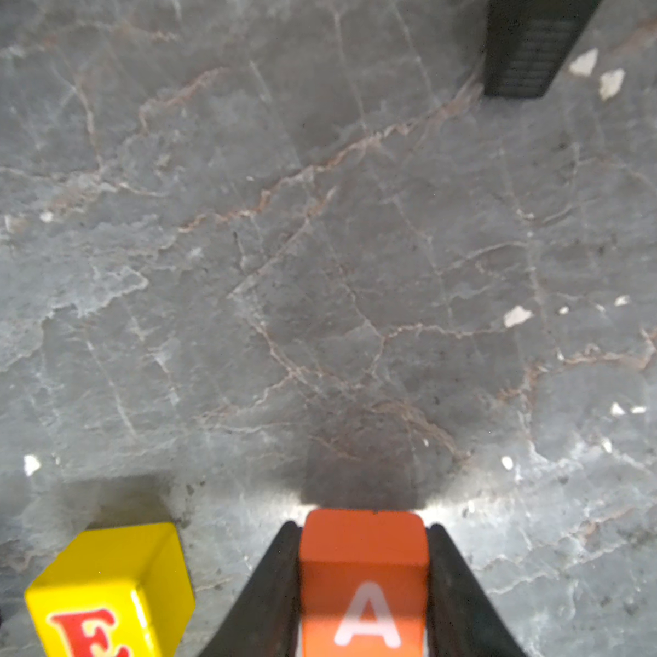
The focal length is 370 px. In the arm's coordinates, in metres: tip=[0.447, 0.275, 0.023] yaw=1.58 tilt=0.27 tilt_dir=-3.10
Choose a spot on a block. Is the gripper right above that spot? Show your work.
Block: at (110, 598)
Spot straight below the gripper: (370, 538)
Error right in the image ~ -0.063 m
Error up in the image ~ -0.009 m
Image right, in the arm's axes = (cos(yaw), sin(yaw)) = (cos(1.58), sin(1.58)) = (-0.009, 1.000)
Image up, in the arm's axes = (-sin(yaw), cos(yaw)) = (-1.000, -0.009)
Move = error right * image right + error up * image up = -0.063 * (-0.009, 1.000) + (-0.009) * (-1.000, -0.009) = (0.010, -0.063) m
New position = tip + move = (0.447, 0.275) + (0.010, -0.063) = (0.457, 0.212) m
Length of the move = sqrt(0.010**2 + (-0.063)**2) = 0.064 m
Lined up (within 0.02 m)? 0.064 >= 0.02, so no
